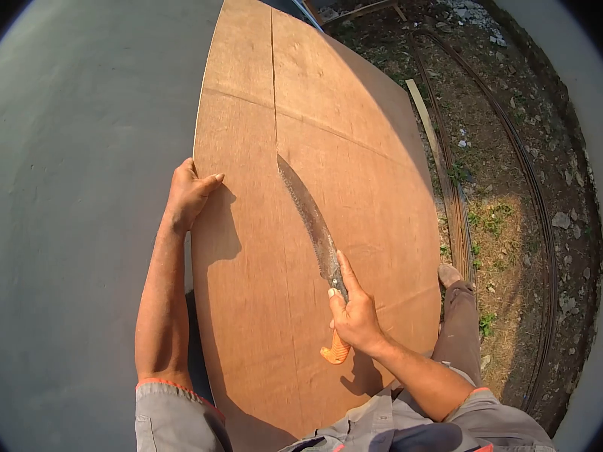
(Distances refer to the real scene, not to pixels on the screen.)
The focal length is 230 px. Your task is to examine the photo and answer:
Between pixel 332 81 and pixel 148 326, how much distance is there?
889 millimetres

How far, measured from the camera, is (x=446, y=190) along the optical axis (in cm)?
108.9

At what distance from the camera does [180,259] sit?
318 millimetres

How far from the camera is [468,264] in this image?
39.44 inches

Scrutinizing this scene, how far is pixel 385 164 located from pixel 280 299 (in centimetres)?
68.3

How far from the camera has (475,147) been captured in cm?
99.5

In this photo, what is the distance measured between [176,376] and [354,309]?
0.284 meters

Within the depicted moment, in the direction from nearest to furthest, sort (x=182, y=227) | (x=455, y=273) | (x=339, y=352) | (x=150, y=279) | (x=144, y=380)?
(x=144, y=380) → (x=150, y=279) → (x=182, y=227) → (x=339, y=352) → (x=455, y=273)

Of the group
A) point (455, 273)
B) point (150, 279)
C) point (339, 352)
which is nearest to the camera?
point (150, 279)

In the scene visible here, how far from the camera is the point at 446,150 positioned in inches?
42.77

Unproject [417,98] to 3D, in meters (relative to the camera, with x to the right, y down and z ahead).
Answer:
(0.719, -0.796, 1.149)

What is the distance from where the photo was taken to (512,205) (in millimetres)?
847

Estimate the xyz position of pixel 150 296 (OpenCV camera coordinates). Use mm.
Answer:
(-210, 95, 262)

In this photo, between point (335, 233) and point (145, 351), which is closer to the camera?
point (145, 351)

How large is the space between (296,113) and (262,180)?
251 millimetres

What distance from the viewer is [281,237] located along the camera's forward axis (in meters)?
0.480

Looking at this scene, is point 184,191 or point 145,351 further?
point 184,191

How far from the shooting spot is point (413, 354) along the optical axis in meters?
0.301

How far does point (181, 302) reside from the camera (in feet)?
0.987

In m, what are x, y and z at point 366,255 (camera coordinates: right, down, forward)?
(0.192, 0.085, 0.666)

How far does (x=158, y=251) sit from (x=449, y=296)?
1201mm

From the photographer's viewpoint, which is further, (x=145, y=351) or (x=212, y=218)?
(x=212, y=218)

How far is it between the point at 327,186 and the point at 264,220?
0.739 feet
